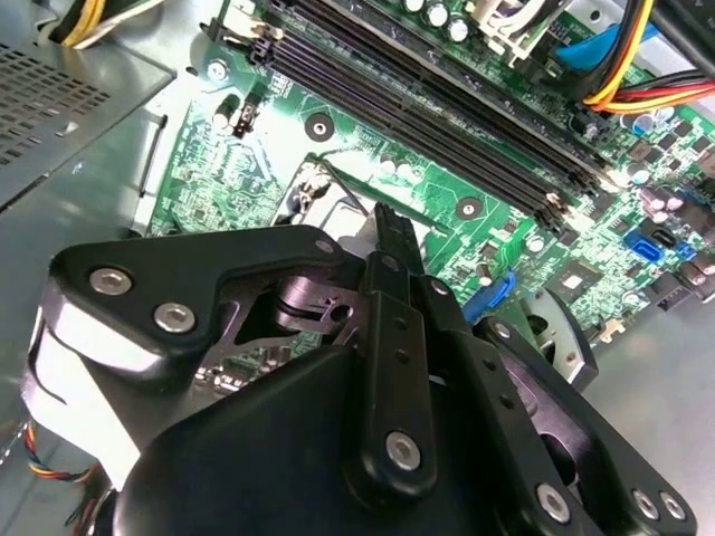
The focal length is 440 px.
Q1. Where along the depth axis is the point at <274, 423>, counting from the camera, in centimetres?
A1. Looks like 6.6 cm.

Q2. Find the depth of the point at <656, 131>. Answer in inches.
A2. 6.9 in, roughly.

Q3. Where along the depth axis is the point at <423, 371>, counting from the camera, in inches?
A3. I'd say 3.3 in.

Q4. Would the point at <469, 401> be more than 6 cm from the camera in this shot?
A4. yes

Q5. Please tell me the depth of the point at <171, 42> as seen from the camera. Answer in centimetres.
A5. Roughly 16.9 cm from the viewpoint.

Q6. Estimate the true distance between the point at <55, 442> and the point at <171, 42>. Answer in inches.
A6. I'd say 7.0 in.

